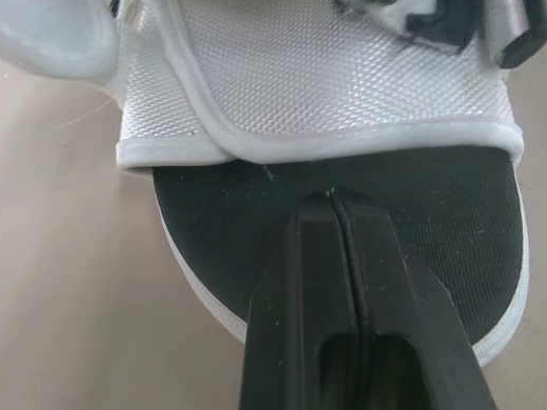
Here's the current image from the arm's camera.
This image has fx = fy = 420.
Pick the farther one: pixel (468, 252) or pixel (120, 8). Reply in plain English.
Answer:
It's pixel (120, 8).
pixel (532, 289) further than 20 cm from cam
(yes/no)
Answer:
no
What's the depth of pixel (349, 290) in this frame? Roughly is fine. Reply in plain English.
Answer:
Around 6 cm.
What distance separates pixel (449, 168) from the camera? Roughly is fine. Reply in plain English.
Answer:
I'd estimate 9 cm.
Guess how far pixel (492, 132) is from the lens. Roughly is fine. Reply in plain English.
Answer:
Roughly 9 cm from the viewpoint.
Please compute the straight-line distance between pixel (59, 68) and pixel (120, 8). Roughly is fine. Reply in plain English.
Answer:
It's about 3 cm.
From the camera, how far is pixel (59, 68)? Roughly is fine. Reply in plain English.
Answer:
10 cm, roughly.
